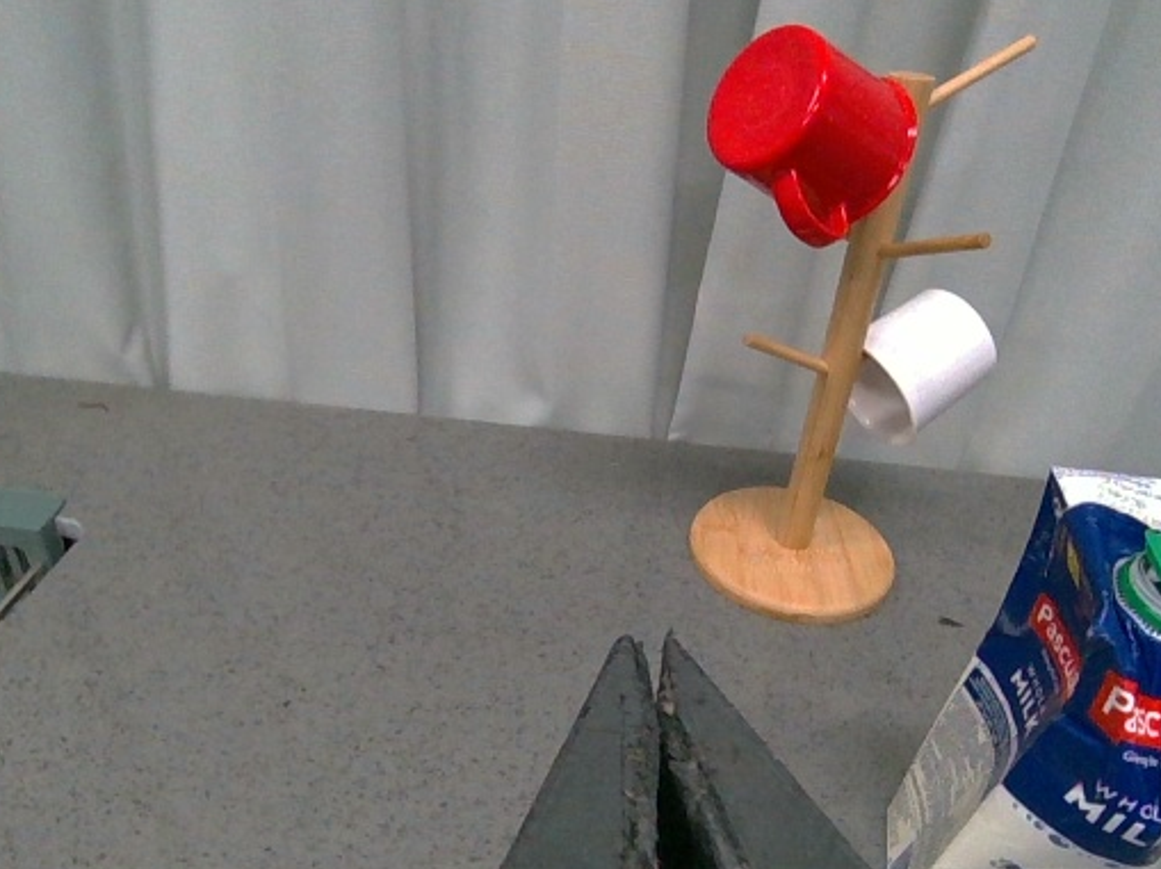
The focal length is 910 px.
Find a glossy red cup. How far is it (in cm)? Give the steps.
Location: (817, 131)
Edge pixels: (739, 55), (885, 196)
Size in the image = √((885 - 739)² + (196 - 55)²) = 203 px
Physical size ≈ 9.1 cm
Depth = focal length × physical size / size in the image = 910 × 9.1 / 203 = 40.8 cm
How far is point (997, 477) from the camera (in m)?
0.695
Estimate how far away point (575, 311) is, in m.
0.651
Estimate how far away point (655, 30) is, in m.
0.542
